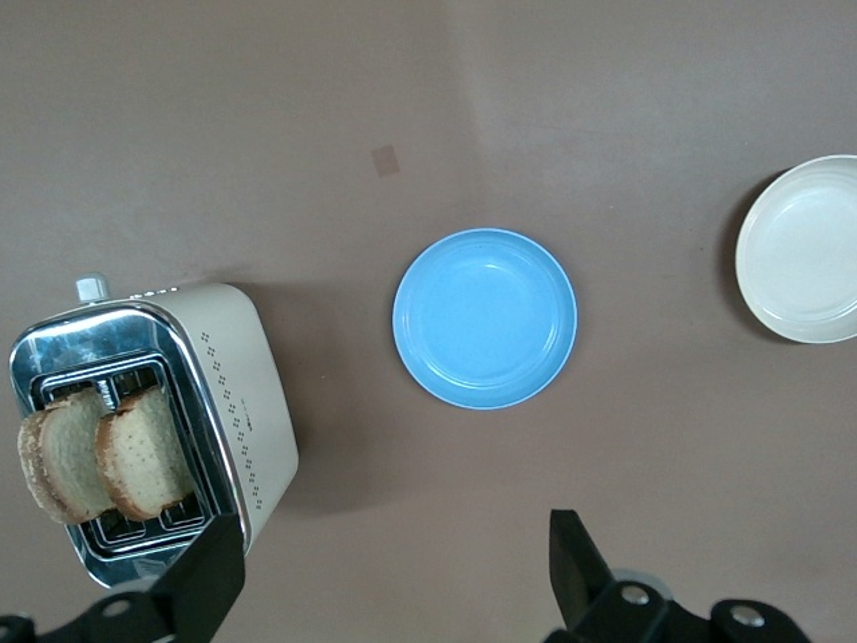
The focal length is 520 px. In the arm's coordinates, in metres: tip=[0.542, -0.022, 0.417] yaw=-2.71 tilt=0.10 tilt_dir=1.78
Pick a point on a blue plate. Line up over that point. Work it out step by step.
Blue plate: at (486, 307)
Spot straight below the gripper: (431, 314)
Error right in the image ≈ 0.060 m
Error up in the image ≈ 0.006 m
Image right, in the arm's axes = (cos(yaw), sin(yaw)) = (cos(-2.71), sin(-2.71)) = (-0.908, -0.418)
Image up, in the arm's axes = (-sin(yaw), cos(yaw)) = (0.418, -0.908)
Move = error right × image right + error up × image up = 0.060 × (-0.908, -0.418) + 0.006 × (0.418, -0.908) = (-0.052, -0.031) m
Target = tip + move = (0.542, -0.022) + (-0.052, -0.031) = (0.490, -0.053) m
Distance to move = √((-0.052)² + (-0.031)²) = 0.061 m
Already lined up (within 0.02 m)? 0.061 ≥ 0.02, so no
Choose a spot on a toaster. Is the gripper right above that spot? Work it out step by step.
Toaster: at (189, 340)
Spot straight below the gripper: (431, 314)
Error right in the image ≈ -0.192 m
Error up in the image ≈ 0.007 m (as if seen from straight overhead; perspective puts the point's pixel below the landing spot)
Image right, in the arm's axes = (cos(yaw), sin(yaw)) = (cos(-2.71), sin(-2.71)) = (-0.908, -0.418)
Image up, in the arm's axes = (-sin(yaw), cos(yaw)) = (0.418, -0.908)
Move = error right × image right + error up × image up = -0.192 × (-0.908, -0.418) + 0.007 × (0.418, -0.908) = (0.177, 0.074) m
Target = tip + move = (0.542, -0.022) + (0.177, 0.074) = (0.719, 0.052) m
Distance to move = √(0.177² + 0.074²) = 0.192 m
Lined up (within 0.02 m)? 0.192 ≥ 0.02, so no
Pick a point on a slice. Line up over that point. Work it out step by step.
Slice: at (143, 469)
Spot straight below the gripper: (431, 314)
Error right in the image ≈ -0.227 m
Error up in the image ≈ -0.093 m
Image right, in the arm's axes = (cos(yaw), sin(yaw)) = (cos(-2.71), sin(-2.71)) = (-0.908, -0.418)
Image up, in the arm's axes = (-sin(yaw), cos(yaw)) = (0.418, -0.908)
Move = error right × image right + error up × image up = -0.227 × (-0.908, -0.418) + (-0.093) × (0.418, -0.908) = (0.167, 0.179) m
Target = tip + move = (0.542, -0.022) + (0.167, 0.179) = (0.709, 0.157) m
Distance to move = √(0.167² + 0.179²) = 0.245 m
Already lined up (within 0.02 m)? 0.245 ≥ 0.02, so no
